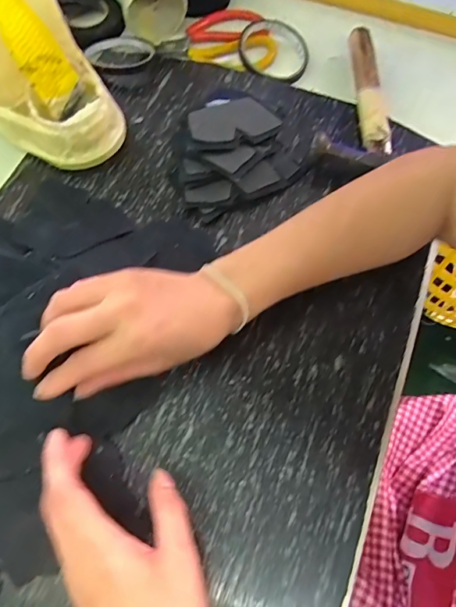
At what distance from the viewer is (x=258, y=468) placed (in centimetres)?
32.4

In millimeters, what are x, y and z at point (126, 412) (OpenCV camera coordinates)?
(-76, 82, 330)

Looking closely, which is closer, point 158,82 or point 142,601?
point 142,601

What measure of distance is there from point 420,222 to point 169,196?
0.724 ft

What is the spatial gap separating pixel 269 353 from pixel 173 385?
0.082 meters

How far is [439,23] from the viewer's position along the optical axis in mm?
530

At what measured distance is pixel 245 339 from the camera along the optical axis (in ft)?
1.185

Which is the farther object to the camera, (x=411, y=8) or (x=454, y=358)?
(x=454, y=358)

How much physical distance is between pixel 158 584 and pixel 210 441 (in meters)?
0.112

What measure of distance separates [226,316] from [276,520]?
0.149 metres

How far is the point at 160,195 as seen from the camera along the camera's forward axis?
0.418m

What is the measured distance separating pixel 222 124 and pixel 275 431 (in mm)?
282

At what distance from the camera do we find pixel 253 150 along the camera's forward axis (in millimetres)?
418

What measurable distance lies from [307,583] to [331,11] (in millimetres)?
613

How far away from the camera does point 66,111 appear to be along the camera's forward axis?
415 millimetres

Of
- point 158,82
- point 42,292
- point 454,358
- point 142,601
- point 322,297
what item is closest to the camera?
point 142,601

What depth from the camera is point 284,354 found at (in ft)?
1.172

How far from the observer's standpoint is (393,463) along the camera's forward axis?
1.608ft

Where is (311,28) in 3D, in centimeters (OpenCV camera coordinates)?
(10.9, -35.9, 57.5)

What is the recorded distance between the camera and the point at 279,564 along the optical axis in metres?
0.301

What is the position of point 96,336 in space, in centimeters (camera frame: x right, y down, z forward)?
(-8.0, 2.0, 26.8)

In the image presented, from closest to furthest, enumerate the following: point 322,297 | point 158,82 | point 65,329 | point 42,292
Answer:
1. point 65,329
2. point 42,292
3. point 322,297
4. point 158,82

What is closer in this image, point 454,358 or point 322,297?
point 322,297
